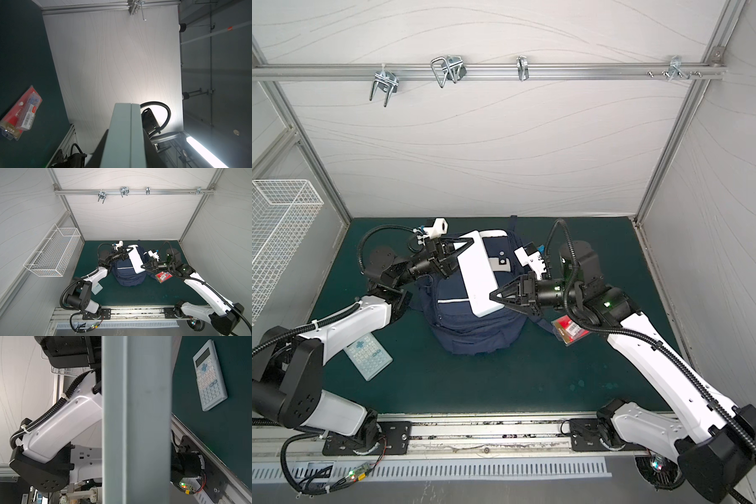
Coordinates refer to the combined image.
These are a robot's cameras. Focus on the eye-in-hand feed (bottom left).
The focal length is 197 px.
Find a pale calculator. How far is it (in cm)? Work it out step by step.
Location: (209, 378)
Opposite edges: (203, 345), (215, 406)
Size in the image = sqrt((215 - 203)^2 + (406 - 345)^2) = 62 px
Real size ≈ 17.1 cm
Distance = focal length * real size / size in the image = 197 * 17.1 / 62 = 54.3 cm
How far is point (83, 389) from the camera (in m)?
0.309
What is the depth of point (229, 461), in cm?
45.0
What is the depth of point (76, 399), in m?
0.312
